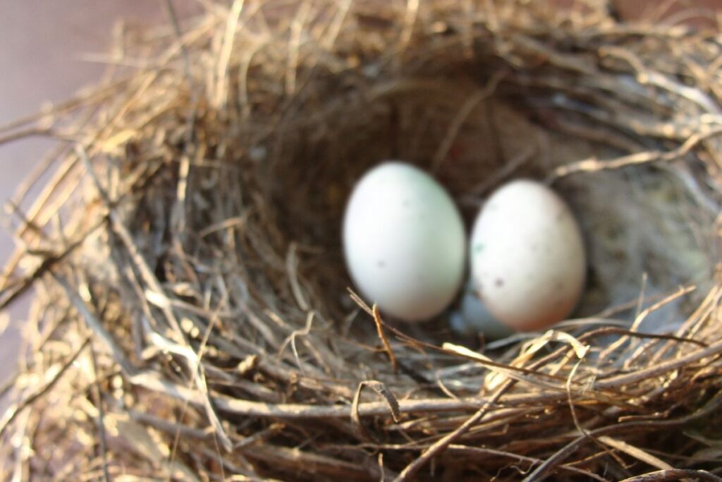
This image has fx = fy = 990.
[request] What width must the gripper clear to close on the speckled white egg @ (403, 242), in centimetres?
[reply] Something like 1.4 centimetres.
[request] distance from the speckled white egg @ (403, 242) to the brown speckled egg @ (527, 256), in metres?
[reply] Around 0.014 metres, point to point.
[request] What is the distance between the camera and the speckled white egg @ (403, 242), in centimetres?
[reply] Maybe 11.1 centimetres.
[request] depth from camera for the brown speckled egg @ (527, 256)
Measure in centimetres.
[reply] Approximately 11.1 centimetres.
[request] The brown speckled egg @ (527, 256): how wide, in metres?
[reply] roughly 0.013 metres
